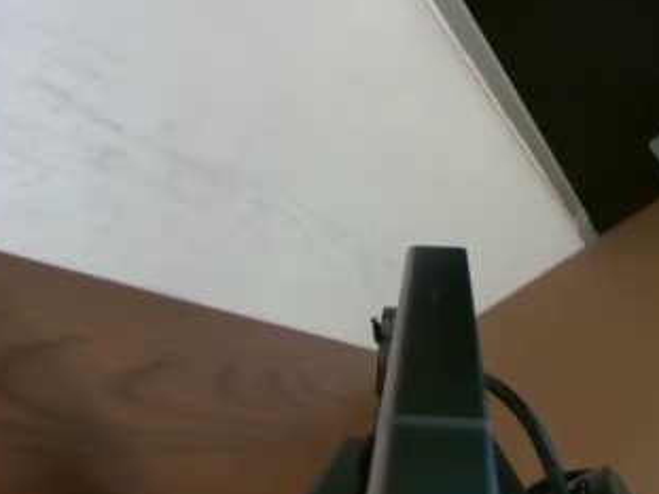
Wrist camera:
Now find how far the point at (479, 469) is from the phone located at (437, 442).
0.6 cm
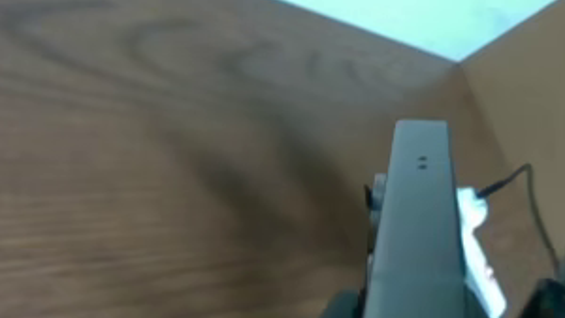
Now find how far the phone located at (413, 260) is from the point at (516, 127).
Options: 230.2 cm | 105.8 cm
105.8 cm
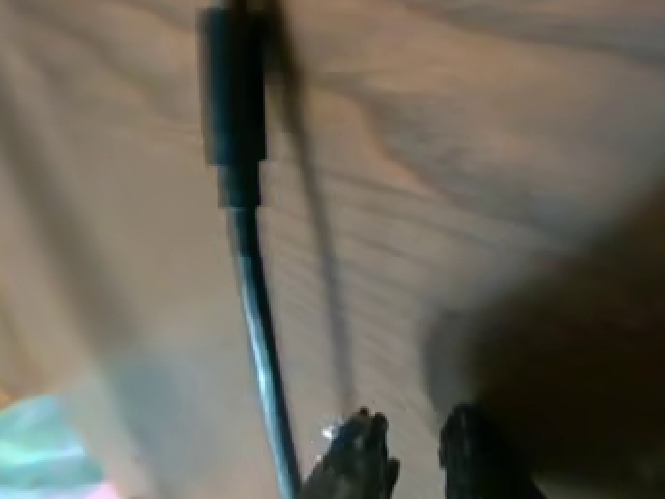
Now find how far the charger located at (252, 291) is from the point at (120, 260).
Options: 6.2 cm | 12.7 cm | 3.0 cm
12.7 cm
